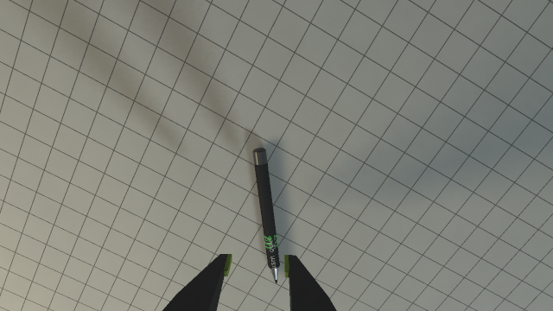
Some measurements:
Distance of the pen near (x=266, y=210) from camera < 7.9 cm?
No.

Pixel (x=496, y=149) — depth, in centimetres?
About 18.1 cm.

how far pixel (x=111, y=195) from the pen near (x=266, y=210)
Answer in centimetres.
About 10.5 cm.

What distance separates pixel (x=416, y=97) from the camera, in centimetres?
About 17.4 cm.

Measure pixel (x=289, y=160) to pixel (x=416, y=97), straight line. Answer in centimetres.
About 8.5 cm.

Would you say pixel (x=289, y=160) sits under 32 cm away from the camera?
Yes.

